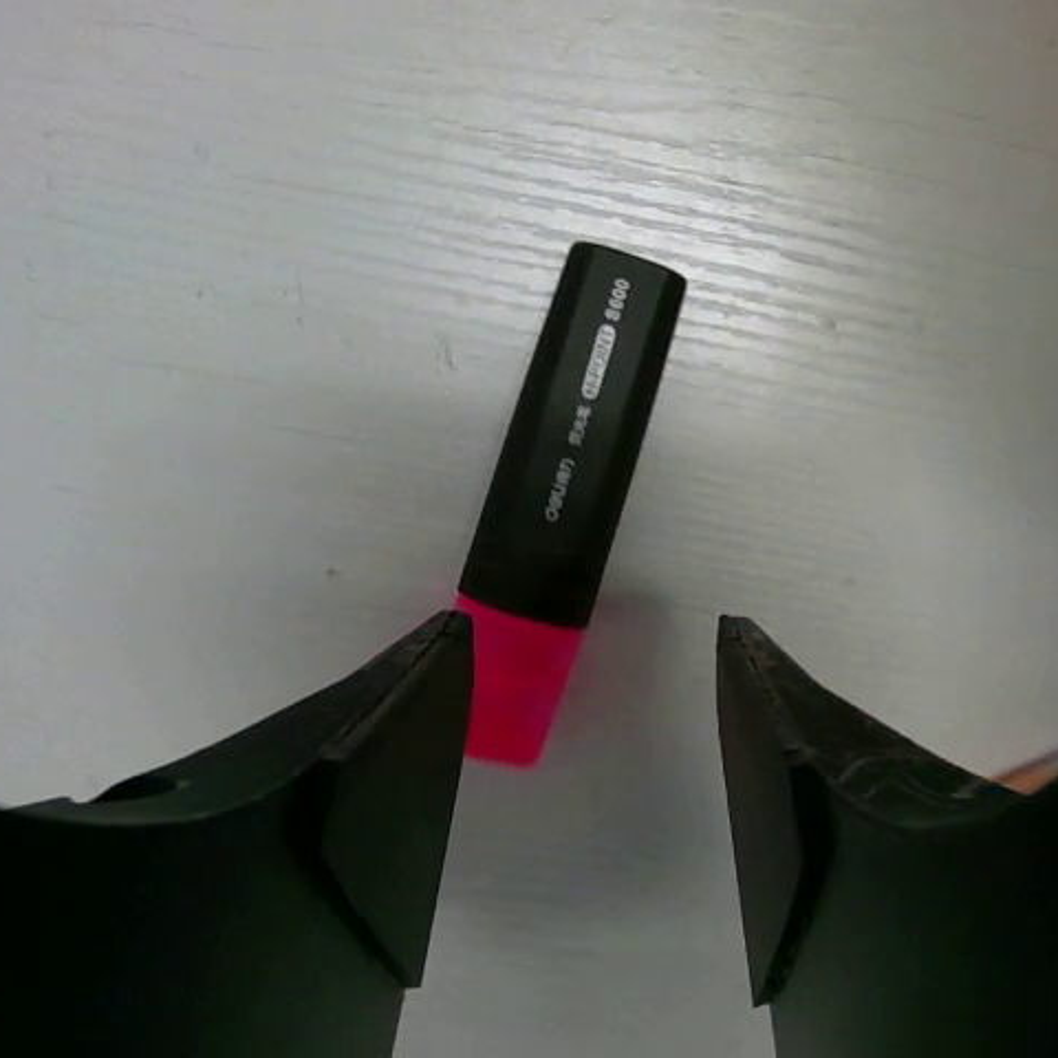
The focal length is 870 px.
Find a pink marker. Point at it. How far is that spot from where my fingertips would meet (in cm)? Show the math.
Where the fingertips would meet: at (591, 634), depth ≈ 14.9 cm
Pink marker: at (547, 523), depth ≈ 17.0 cm
Forward = object depth − fingertip depth = 17.0 − 14.9 = 2.1 cm
Right of the fingertips ≈ -0.9 cm
Down from the fingertips ≈ -1.9 cm
Distance = √(forward² + right² + down²) = √(2.1² + (-0.9)² + (-1.9)²) = 3.0 cm
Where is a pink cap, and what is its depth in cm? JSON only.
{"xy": [523, 660], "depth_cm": 17.4}
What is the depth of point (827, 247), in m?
0.176
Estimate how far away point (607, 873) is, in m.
0.200
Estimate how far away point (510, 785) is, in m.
0.196
